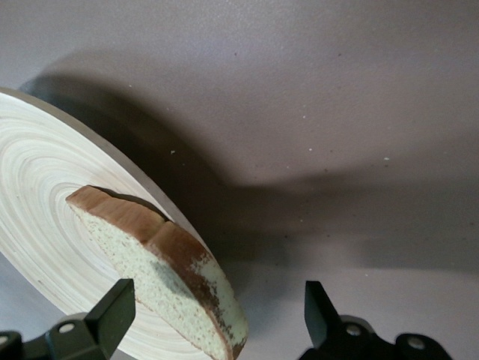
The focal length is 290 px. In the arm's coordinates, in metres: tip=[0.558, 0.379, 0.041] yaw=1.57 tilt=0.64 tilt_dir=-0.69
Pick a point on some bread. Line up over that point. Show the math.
Bread: pixel (182, 284)
Spot straight below the gripper: (222, 286)
Gap right in the image ≈ -0.010 m
Gap up in the image ≈ 0.023 m
Image right, in the arm's axes = (cos(yaw), sin(yaw)) = (cos(1.57), sin(1.57)) = (0.001, 1.000)
Image up, in the arm's axes = (-sin(yaw), cos(yaw)) = (-1.000, 0.001)
Move = gap right × image right + gap up × image up = -0.010 × (0.001, 1.000) + 0.023 × (-1.000, 0.001) = (-0.023, -0.010) m
New position = tip + move = (0.558, 0.379) + (-0.023, -0.010) = (0.535, 0.369) m
Length of the move = √((-0.023)² + (-0.010)²) = 0.025 m
Already lined up (within 0.02 m)? 0.025 ≥ 0.02, so no
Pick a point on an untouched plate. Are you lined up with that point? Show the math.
Untouched plate: pixel (52, 155)
Spot straight below the gripper: (222, 286)
Gap right in the image ≈ -0.146 m
Gap up in the image ≈ 0.042 m
Image right, in the arm's axes = (cos(yaw), sin(yaw)) = (cos(1.57), sin(1.57)) = (0.001, 1.000)
Image up, in the arm's axes = (-sin(yaw), cos(yaw)) = (-1.000, 0.001)
Move = gap right × image right + gap up × image up = -0.146 × (0.001, 1.000) + 0.042 × (-1.000, 0.001) = (-0.042, -0.146) m
New position = tip + move = (0.558, 0.379) + (-0.042, -0.146) = (0.516, 0.233) m
Length of the move = √((-0.042)² + (-0.146)²) = 0.152 m
Lined up (within 0.02 m)? 0.152 ≥ 0.02, so no
